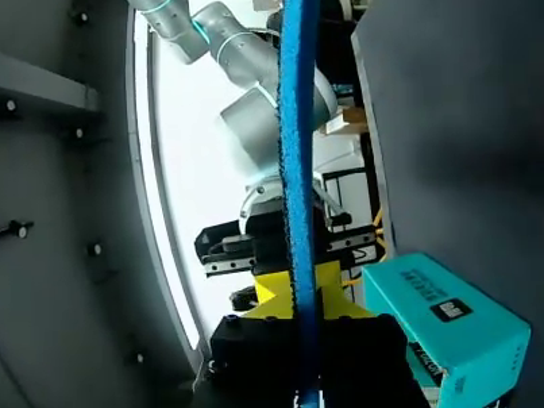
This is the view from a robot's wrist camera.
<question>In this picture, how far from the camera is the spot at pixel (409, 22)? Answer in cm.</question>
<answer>44.0 cm.</answer>
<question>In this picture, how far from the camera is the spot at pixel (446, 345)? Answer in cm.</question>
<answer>29.6 cm.</answer>
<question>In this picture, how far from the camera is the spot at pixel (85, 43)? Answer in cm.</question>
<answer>264.6 cm.</answer>
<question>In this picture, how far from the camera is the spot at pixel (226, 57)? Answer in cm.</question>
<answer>41.3 cm.</answer>
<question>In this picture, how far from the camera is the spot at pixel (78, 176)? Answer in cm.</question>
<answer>274.9 cm.</answer>
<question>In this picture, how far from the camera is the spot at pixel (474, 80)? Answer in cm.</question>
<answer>31.0 cm.</answer>
